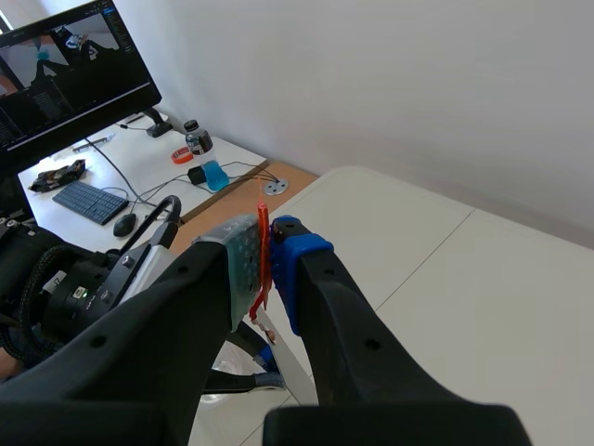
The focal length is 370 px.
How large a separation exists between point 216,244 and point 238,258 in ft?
0.03

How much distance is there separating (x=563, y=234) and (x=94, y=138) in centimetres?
192.6

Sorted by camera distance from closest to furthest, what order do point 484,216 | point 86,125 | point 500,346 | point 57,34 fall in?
1. point 500,346
2. point 484,216
3. point 57,34
4. point 86,125

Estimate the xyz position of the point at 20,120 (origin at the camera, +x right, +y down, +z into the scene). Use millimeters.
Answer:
(-929, -333, 1183)

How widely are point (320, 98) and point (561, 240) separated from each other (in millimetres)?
596

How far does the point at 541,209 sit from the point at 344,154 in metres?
0.46

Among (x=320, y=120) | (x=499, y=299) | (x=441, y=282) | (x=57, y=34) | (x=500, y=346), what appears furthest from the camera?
(x=57, y=34)

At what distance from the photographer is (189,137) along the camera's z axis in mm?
1038

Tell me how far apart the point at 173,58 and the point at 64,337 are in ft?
4.45

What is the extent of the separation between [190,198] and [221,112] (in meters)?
0.37

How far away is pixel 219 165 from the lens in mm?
1150

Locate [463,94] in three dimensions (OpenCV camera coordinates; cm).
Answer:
(26.6, -20.9, 59.5)

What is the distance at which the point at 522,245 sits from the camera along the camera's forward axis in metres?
0.47

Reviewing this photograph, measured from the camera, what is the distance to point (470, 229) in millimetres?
510

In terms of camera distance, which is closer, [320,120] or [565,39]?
[565,39]

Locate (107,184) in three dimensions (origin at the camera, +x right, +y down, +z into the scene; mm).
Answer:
(-740, -139, 1368)

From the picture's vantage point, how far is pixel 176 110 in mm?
1643

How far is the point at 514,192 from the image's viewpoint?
634 mm

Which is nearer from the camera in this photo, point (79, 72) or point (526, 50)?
point (526, 50)

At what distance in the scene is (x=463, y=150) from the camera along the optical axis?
2.166ft

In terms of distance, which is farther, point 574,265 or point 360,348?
point 574,265

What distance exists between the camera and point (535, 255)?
452 millimetres

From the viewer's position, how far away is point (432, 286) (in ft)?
1.50
